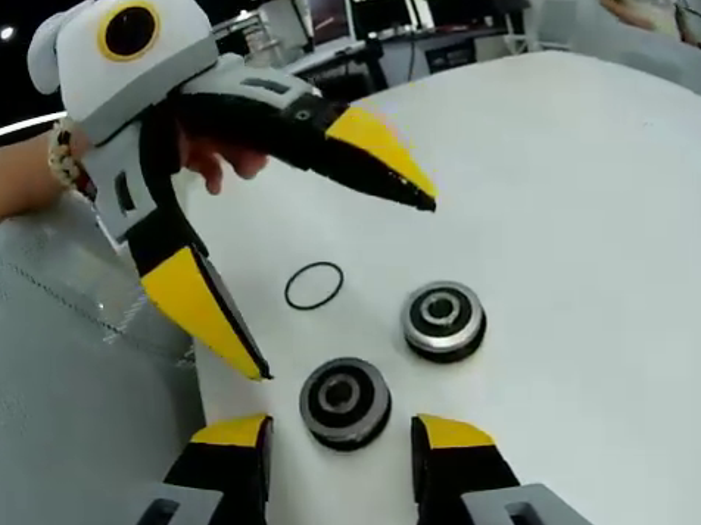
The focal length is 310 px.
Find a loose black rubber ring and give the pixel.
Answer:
(314,284)

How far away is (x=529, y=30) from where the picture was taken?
1.522m

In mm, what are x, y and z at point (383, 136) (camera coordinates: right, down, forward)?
(13, -47, 109)

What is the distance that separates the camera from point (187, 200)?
0.450 metres

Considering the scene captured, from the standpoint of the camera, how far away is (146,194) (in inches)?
3.74

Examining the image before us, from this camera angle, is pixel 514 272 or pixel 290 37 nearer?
pixel 514 272

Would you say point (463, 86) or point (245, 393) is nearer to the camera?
point (245, 393)

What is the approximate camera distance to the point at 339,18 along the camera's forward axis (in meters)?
0.545

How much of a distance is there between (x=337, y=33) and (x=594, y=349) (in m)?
0.763

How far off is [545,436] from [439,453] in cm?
6.6

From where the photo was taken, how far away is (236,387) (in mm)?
169

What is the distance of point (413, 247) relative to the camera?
0.214 m

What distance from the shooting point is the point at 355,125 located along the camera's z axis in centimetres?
11.0

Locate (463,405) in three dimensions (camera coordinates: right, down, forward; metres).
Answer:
(0.052, 0.066, 0.127)

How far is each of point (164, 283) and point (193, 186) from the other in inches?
19.12

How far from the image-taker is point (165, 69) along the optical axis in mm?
98

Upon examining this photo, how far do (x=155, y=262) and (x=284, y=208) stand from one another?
232mm

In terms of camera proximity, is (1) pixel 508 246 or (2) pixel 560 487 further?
(1) pixel 508 246
